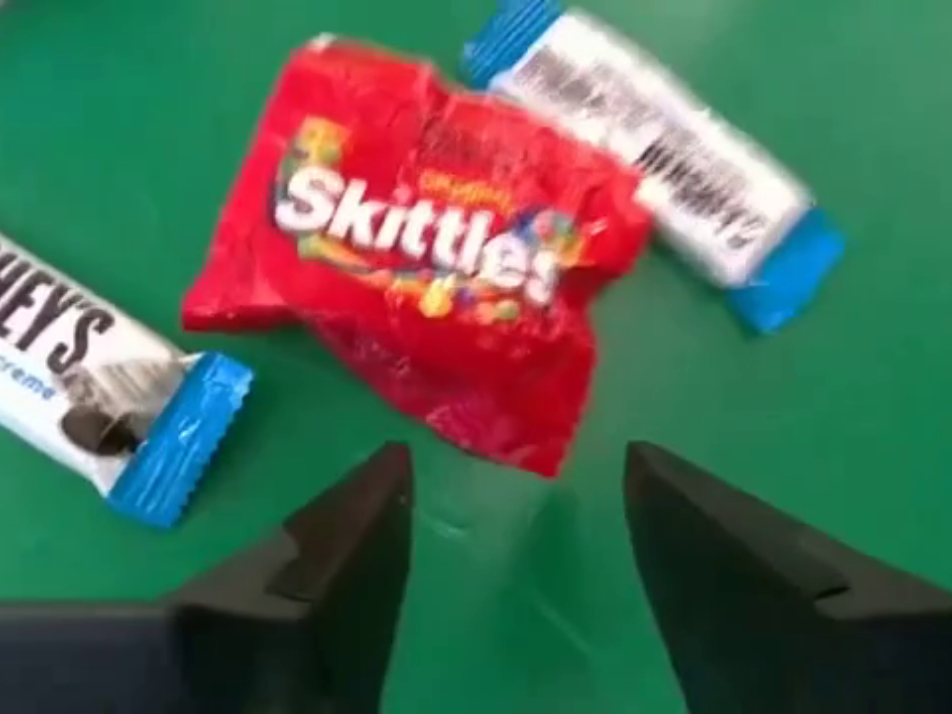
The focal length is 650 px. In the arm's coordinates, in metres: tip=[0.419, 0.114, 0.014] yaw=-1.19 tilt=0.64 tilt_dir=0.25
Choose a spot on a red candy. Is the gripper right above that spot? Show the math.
Red candy: pixel (431, 229)
Where the gripper would land: (510, 484)
Error right in the image ≈ -0.018 m
Error up in the image ≈ 0.045 m
Image right, in the arm's axes = (cos(yaw), sin(yaw)) = (cos(-1.19), sin(-1.19)) = (0.372, -0.928)
Image up, in the arm's axes = (-sin(yaw), cos(yaw)) = (0.928, 0.372)
Move = error right × image right + error up × image up = -0.018 × (0.372, -0.928) + 0.045 × (0.928, 0.372) = (0.035, 0.033) m
Target = tip + move = (0.419, 0.114) + (0.035, 0.033) = (0.454, 0.147) m
Distance to move = √(0.035² + 0.033²) = 0.048 m
Lined up (within 0.02 m)? 0.048 ≥ 0.02, so no
